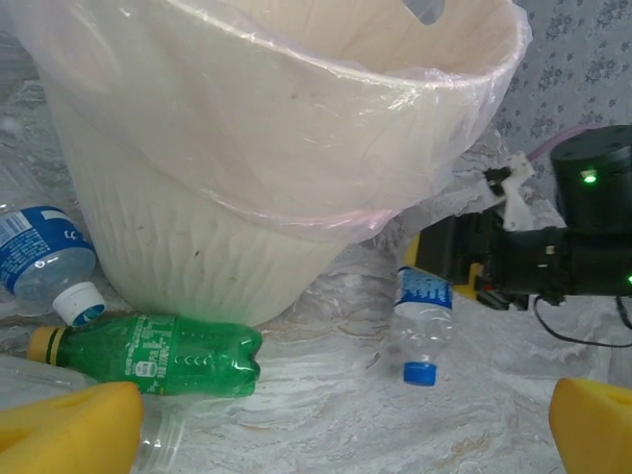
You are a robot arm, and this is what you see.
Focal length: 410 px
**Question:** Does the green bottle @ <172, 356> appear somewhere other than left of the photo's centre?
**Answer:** no

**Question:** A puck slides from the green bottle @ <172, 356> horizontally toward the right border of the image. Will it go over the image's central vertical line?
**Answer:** yes

